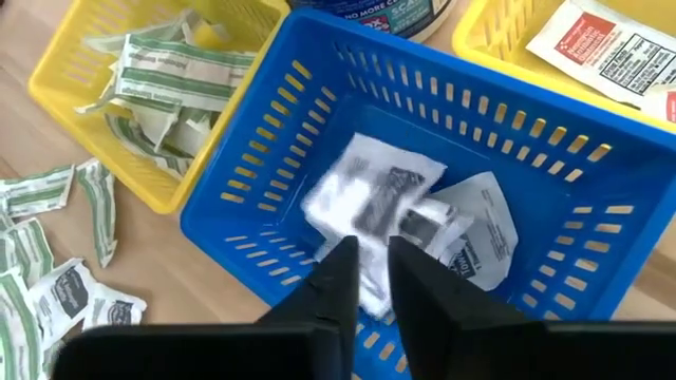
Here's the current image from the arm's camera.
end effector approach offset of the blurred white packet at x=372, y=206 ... 0.050 meters
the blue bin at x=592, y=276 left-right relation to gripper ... right
